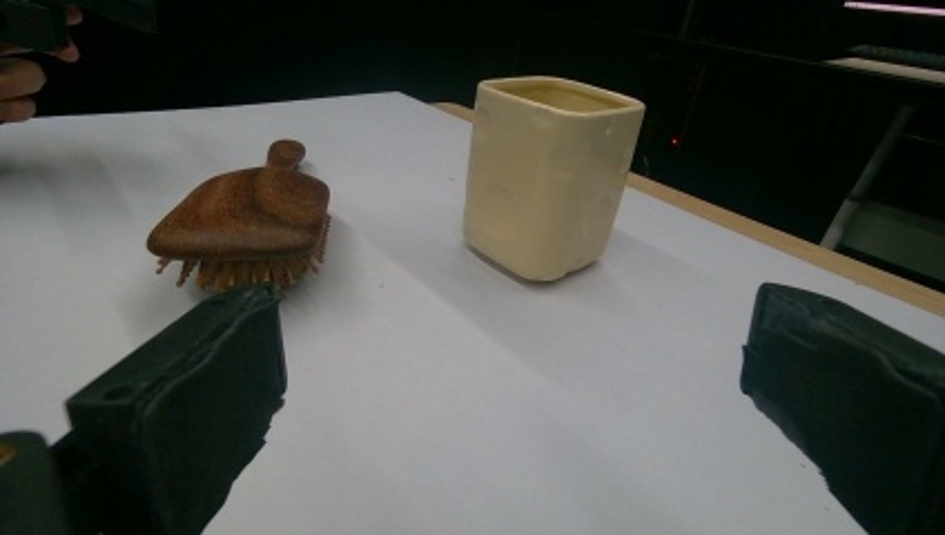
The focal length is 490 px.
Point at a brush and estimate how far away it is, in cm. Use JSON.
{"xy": [244, 230], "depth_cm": 23.1}
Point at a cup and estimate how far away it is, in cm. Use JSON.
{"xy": [556, 128], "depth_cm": 25.0}
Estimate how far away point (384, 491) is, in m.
0.179
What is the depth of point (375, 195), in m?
0.401
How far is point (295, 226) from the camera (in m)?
0.244
